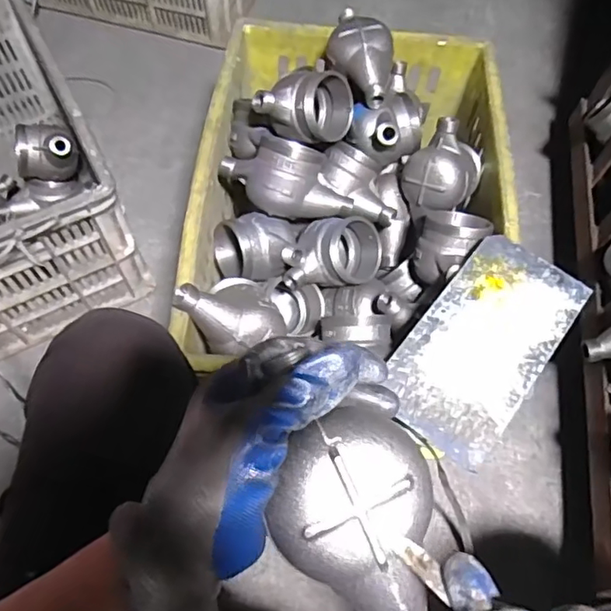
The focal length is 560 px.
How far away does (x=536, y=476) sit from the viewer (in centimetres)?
80.3

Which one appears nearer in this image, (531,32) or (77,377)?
(77,377)

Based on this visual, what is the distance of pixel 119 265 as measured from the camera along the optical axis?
0.819m

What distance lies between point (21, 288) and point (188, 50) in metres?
0.724

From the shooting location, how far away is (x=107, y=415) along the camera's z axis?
385 millimetres

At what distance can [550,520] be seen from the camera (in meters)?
0.780

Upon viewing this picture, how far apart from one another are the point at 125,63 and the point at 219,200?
22.33 inches

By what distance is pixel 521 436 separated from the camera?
83.2 centimetres

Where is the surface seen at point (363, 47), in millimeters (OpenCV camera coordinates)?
(68, -304, 655)

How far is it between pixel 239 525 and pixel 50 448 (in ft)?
0.658

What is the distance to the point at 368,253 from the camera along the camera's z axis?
0.686 m

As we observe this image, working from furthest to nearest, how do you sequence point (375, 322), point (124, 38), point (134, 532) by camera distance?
point (124, 38) > point (375, 322) > point (134, 532)

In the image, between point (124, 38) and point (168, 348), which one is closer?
point (168, 348)

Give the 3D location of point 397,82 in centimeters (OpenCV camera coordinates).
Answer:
(12.7, -30.7, 76.7)

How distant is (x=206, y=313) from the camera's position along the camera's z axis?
1.768 ft

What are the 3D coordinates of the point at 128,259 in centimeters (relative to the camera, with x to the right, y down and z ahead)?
(-26.1, -6.8, 82.3)

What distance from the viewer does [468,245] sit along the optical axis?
0.624 metres

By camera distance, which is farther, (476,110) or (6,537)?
(476,110)

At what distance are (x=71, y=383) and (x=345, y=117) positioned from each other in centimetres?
46.1

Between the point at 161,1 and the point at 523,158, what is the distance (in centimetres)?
76.7

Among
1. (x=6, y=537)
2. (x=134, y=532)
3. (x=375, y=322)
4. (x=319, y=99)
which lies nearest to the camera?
(x=134, y=532)

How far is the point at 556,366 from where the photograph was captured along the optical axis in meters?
0.874

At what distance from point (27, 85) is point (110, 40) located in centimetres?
24.6
